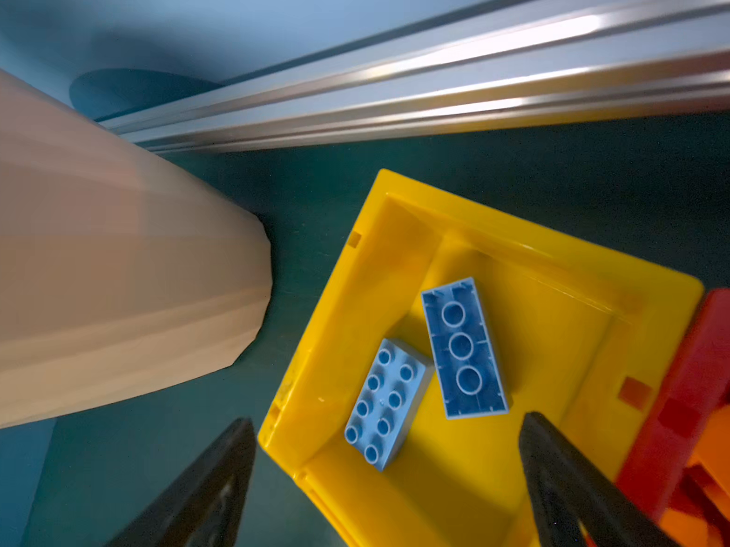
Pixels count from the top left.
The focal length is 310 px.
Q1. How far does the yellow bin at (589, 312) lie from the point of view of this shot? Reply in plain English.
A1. It's roughly 6.0 inches from the lens.

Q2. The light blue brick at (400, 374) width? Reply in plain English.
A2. About 1.3 inches.

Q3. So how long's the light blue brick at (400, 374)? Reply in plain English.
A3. Best guess, 2.5 inches.

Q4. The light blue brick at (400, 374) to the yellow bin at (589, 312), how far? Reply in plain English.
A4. I'd say 3.9 inches.

